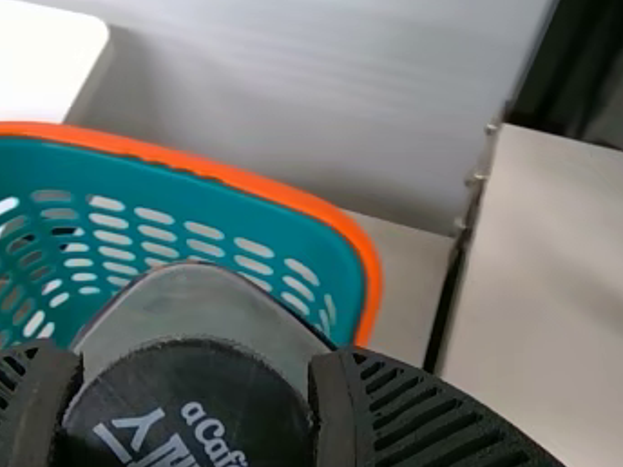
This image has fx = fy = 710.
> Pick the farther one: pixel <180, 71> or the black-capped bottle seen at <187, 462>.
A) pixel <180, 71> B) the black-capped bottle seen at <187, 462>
A) pixel <180, 71>
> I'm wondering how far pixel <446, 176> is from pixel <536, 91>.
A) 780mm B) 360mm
B) 360mm
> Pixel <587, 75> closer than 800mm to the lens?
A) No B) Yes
B) Yes
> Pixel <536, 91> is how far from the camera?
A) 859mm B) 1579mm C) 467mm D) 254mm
C) 467mm
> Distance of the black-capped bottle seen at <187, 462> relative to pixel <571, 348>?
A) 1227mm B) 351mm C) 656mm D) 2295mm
B) 351mm
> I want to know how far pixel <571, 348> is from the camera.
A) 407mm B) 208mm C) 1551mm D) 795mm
A) 407mm
